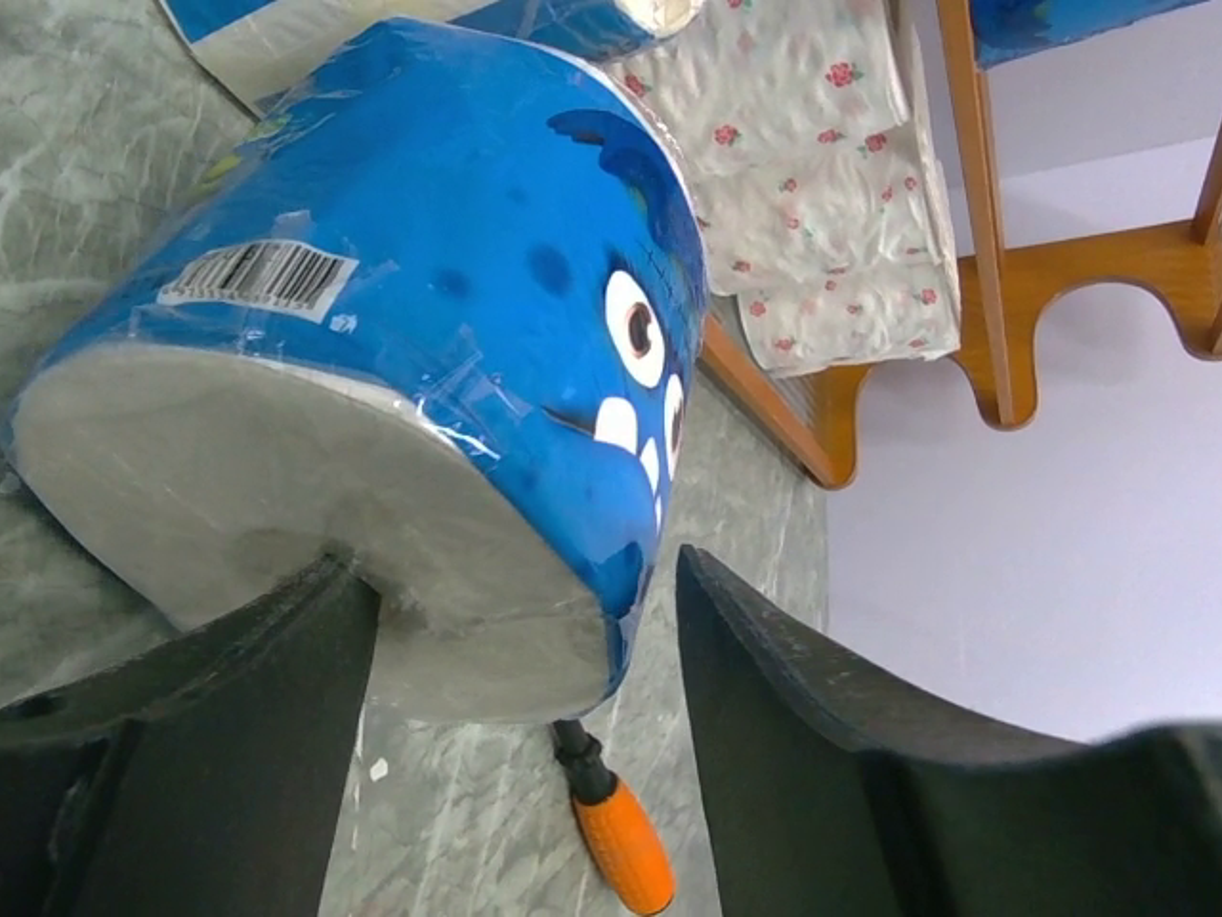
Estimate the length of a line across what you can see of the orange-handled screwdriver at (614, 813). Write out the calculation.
Real size ≈ 2.5 cm
Edge pixels: (580, 830), (637, 802)
Apparent size = sqrt((637 - 580)^2 + (830 - 802)^2) = 64 px
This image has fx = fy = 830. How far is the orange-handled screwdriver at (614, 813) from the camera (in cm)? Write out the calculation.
Distance = focal length * real size / apparent size = 830 * 2.5 / 64 = 32.4 cm
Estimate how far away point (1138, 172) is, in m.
0.689
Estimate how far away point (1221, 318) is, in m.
0.545
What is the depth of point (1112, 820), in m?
0.038
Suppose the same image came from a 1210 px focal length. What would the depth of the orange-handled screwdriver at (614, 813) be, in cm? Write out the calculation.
Distance = focal length * real size / apparent size = 1210 * 2.5 / 64 = 47.3 cm
